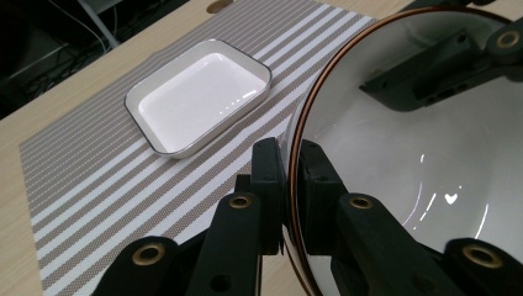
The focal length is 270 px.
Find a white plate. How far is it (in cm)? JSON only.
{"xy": [185, 102], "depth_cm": 32.6}
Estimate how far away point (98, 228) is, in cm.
25.3
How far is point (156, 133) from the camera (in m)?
0.307
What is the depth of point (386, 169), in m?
0.150
